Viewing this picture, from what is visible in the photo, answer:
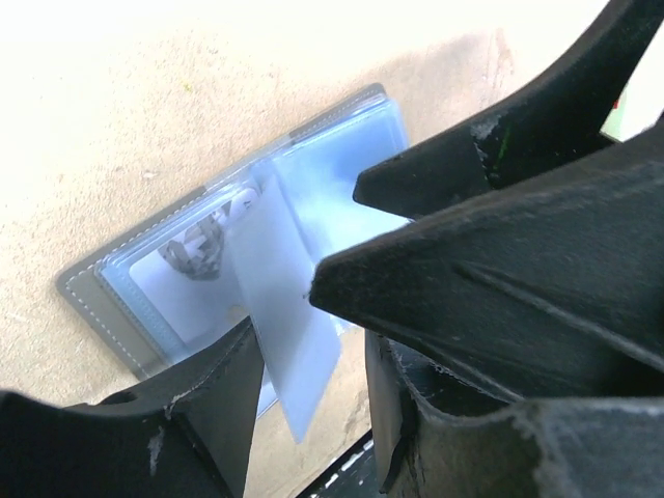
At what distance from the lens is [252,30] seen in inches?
6.07

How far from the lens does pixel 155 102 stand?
13.8 cm

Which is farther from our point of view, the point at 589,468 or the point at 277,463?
the point at 277,463

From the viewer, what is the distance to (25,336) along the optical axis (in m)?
0.127

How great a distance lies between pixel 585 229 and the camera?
0.073 meters

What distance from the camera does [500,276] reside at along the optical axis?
0.082 metres

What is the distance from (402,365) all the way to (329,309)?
2.1cm

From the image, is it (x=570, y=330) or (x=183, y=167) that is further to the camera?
(x=183, y=167)

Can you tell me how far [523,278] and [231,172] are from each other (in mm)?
117

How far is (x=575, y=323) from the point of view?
78 millimetres

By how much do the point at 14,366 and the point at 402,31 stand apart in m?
0.214

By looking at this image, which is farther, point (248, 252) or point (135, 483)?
point (248, 252)

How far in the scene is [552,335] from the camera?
8.5cm

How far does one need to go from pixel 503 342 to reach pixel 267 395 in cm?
13.0

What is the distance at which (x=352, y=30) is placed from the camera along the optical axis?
18.3 cm

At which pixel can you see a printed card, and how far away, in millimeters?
[192,260], 147 millimeters

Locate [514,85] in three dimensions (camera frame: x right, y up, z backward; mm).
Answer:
(122, 115, -276)

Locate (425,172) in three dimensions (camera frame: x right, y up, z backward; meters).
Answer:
(0.034, 0.031, -0.155)
